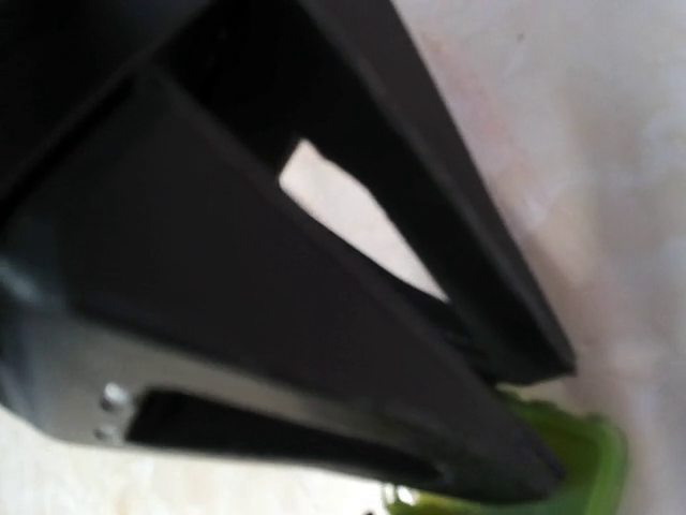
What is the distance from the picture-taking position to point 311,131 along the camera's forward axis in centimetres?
7.3

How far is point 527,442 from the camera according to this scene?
0.07m

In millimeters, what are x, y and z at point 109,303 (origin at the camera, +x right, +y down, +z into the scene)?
(-15, 3, 35)

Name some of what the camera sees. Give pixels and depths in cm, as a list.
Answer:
- green box (584, 461): 7.8 cm

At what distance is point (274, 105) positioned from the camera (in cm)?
7.2

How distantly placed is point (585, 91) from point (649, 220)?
0.03 metres

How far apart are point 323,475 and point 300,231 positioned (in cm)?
10.2

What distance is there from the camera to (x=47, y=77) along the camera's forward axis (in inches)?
1.50

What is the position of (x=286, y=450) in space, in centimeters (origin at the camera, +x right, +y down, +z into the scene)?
(-0.8, 2.9, 7.9)

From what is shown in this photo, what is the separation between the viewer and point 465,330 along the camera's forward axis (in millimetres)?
93

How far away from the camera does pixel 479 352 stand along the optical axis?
9.2 cm

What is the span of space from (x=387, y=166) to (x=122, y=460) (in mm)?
159

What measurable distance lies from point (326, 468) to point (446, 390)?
33mm

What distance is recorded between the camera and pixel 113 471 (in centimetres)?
18.2

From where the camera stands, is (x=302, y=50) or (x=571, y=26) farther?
(x=571, y=26)

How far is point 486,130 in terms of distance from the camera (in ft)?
0.42

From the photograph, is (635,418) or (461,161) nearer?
(461,161)

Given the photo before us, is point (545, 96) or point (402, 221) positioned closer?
point (402, 221)
